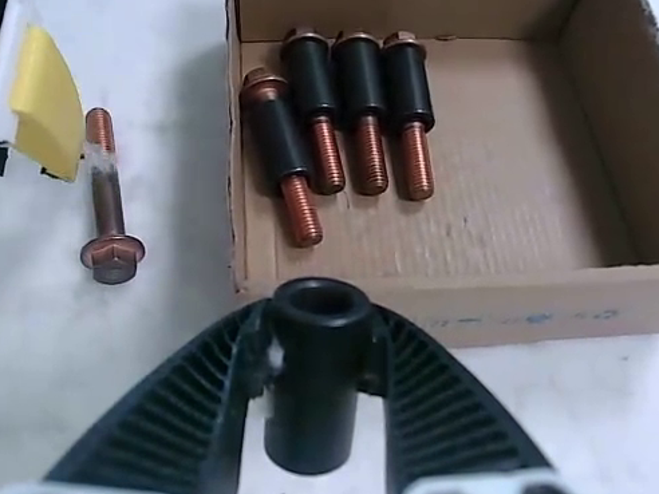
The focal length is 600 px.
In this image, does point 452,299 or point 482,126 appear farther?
point 482,126

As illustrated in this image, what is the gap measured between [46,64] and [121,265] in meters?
0.068

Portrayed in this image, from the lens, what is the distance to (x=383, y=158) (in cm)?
23.0

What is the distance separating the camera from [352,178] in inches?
9.19

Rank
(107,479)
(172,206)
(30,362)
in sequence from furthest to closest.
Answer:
(172,206), (30,362), (107,479)

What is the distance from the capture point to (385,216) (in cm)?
22.7

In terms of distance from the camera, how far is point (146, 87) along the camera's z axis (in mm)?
249

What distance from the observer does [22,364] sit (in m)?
0.195

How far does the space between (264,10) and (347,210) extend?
9.2 cm

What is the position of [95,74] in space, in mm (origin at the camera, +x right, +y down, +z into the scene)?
(-97, -72, 251)

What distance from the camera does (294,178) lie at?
218 mm

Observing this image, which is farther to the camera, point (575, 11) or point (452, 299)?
point (575, 11)

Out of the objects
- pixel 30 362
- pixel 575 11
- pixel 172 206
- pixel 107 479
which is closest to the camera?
pixel 107 479

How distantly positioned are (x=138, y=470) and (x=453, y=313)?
0.113m

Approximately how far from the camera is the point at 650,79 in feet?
0.713

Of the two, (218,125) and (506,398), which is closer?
(506,398)

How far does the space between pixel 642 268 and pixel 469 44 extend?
143 mm

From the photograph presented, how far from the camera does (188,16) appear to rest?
10.59 inches

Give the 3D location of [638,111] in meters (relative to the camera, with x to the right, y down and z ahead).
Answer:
(0.116, -0.051, 0.223)

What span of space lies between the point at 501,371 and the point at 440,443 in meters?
0.122

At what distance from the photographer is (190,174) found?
0.231 meters

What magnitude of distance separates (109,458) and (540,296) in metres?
0.125

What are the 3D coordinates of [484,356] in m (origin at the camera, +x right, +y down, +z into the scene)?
(0.052, 0.037, 0.204)
